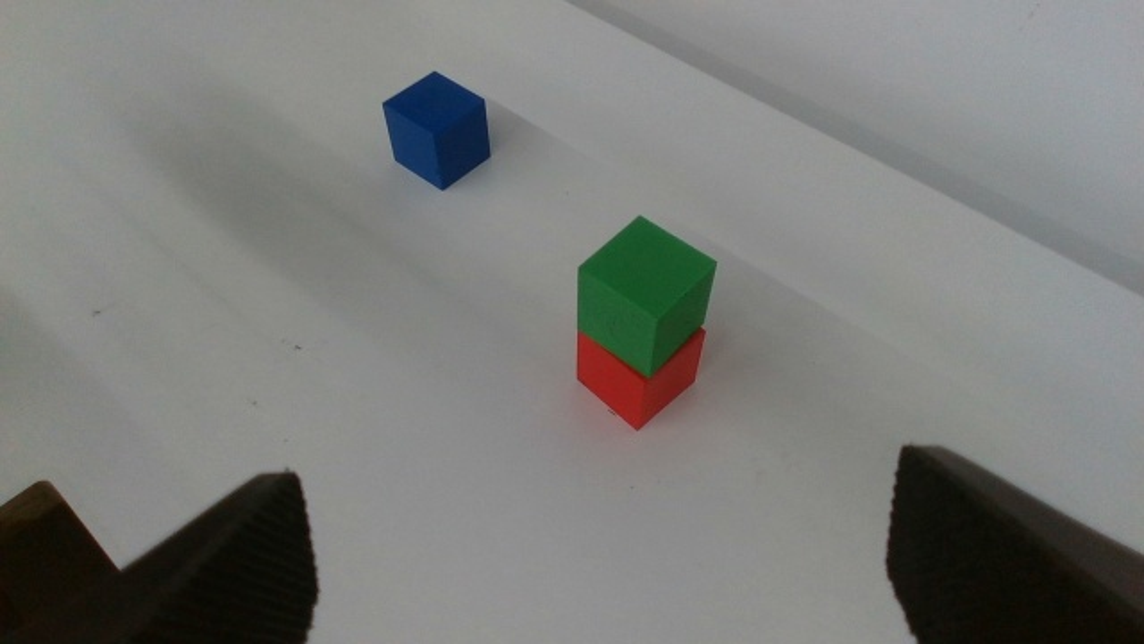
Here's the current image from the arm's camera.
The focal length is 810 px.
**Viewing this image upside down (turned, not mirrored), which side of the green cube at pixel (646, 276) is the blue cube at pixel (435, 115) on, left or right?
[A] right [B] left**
[A]

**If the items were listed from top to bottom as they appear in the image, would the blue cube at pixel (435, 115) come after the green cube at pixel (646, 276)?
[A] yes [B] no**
[B]

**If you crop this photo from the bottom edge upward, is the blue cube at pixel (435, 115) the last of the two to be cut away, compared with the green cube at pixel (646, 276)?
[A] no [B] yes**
[B]

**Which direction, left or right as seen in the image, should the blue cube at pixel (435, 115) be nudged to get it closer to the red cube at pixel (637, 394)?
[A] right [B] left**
[A]

